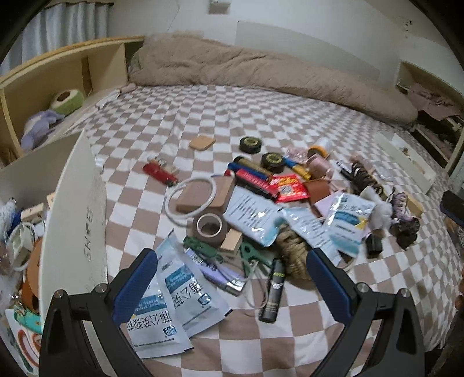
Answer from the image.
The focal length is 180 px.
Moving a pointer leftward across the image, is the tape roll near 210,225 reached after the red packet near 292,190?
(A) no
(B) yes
(B) yes
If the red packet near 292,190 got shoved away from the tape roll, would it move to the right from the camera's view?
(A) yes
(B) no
(A) yes
